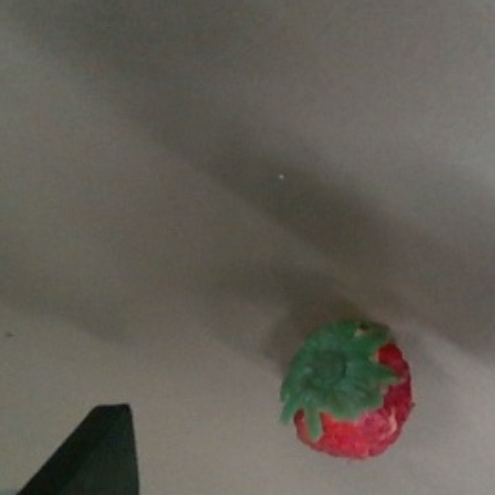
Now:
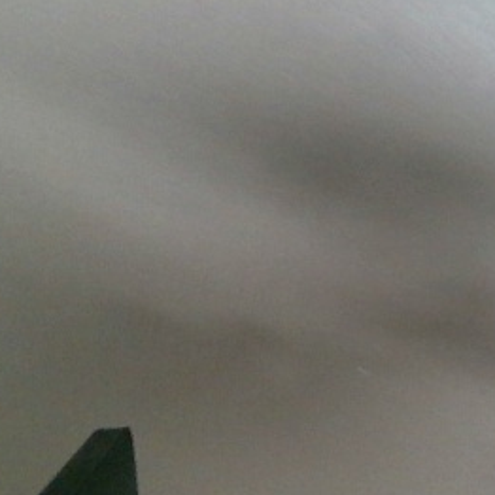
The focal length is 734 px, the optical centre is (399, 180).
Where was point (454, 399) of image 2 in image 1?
out of view
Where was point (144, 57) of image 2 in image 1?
out of view
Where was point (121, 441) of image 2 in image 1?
on the gripper
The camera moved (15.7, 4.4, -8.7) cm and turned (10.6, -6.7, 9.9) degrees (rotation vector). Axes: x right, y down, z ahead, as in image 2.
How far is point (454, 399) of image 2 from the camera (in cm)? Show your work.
Match in image 1: out of view, so can't triangulate
Depth by eye ≈ 24.6 cm
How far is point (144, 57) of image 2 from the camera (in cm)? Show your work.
Match in image 1: out of view, so can't triangulate
Depth by eye ≈ 24.3 cm
